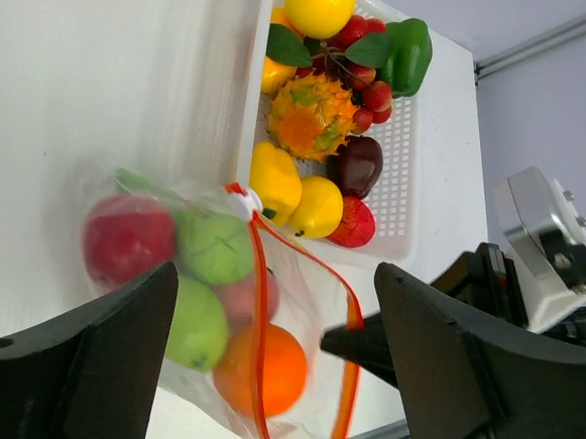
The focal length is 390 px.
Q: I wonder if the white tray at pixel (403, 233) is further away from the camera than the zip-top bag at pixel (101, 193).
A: yep
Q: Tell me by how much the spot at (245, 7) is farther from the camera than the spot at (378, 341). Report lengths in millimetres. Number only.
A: 255
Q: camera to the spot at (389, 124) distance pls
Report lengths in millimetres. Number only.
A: 563
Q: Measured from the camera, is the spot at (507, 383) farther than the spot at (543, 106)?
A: nope
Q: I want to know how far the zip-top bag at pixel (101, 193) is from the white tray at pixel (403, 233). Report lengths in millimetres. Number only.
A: 358
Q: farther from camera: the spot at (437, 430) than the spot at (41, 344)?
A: yep
